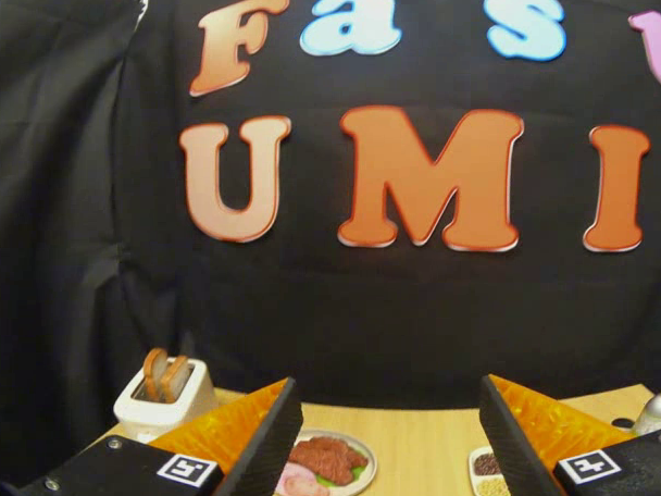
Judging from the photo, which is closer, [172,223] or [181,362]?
[181,362]

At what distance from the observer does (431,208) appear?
66.4 centimetres

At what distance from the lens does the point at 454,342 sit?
706 mm

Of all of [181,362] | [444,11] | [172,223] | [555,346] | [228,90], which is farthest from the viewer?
[172,223]

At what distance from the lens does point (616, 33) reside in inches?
17.33

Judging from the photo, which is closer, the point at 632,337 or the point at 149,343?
the point at 632,337

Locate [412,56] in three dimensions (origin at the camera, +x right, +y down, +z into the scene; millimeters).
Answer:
(149, -444, 607)

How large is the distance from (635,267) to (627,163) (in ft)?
0.842

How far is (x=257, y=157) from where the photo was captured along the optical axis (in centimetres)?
76.1

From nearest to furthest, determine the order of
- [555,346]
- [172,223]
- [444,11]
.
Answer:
[444,11] → [555,346] → [172,223]

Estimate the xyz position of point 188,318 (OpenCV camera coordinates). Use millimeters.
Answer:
(-414, 229, 954)

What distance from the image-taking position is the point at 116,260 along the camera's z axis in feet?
2.913

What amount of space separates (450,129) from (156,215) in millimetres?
792

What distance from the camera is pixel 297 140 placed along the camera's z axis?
724mm

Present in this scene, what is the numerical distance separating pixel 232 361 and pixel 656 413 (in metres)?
0.977

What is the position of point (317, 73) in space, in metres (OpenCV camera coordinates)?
(-0.041, -0.423, 0.677)

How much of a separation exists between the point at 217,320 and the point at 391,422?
541mm

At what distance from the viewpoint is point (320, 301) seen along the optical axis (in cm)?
78.8

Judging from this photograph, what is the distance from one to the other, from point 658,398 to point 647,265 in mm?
381

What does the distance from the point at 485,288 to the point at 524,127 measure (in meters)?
0.378

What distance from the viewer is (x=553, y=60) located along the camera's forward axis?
20.25 inches

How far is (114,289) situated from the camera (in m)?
0.882

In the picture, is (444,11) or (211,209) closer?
(444,11)
